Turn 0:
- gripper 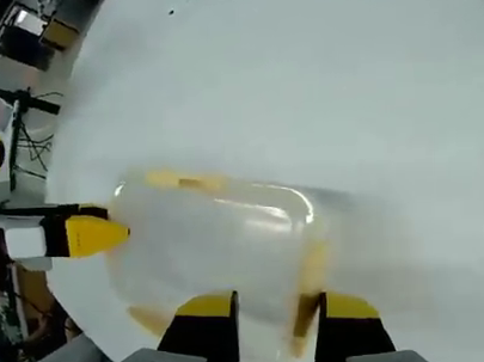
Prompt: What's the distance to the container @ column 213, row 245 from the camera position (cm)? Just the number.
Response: 21.1

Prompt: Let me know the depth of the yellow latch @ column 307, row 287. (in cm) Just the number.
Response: 16.8

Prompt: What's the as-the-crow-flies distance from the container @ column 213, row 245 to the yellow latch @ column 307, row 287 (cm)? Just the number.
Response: 8.7

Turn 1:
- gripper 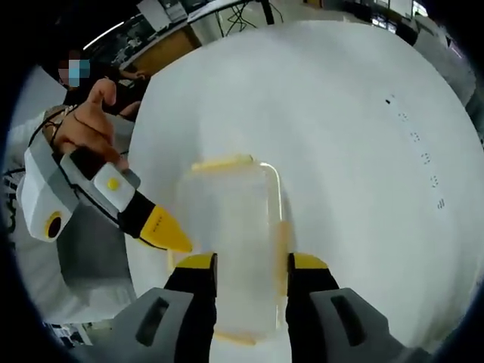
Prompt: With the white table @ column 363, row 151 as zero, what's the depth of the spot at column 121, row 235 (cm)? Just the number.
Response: 8.2

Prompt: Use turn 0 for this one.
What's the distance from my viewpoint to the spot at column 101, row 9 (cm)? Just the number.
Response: 61.6

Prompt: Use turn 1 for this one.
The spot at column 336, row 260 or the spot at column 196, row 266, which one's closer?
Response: spot at column 196, row 266

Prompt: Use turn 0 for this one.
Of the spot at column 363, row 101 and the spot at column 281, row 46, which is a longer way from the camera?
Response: spot at column 281, row 46

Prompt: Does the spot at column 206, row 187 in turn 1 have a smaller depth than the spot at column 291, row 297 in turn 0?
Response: Nope.

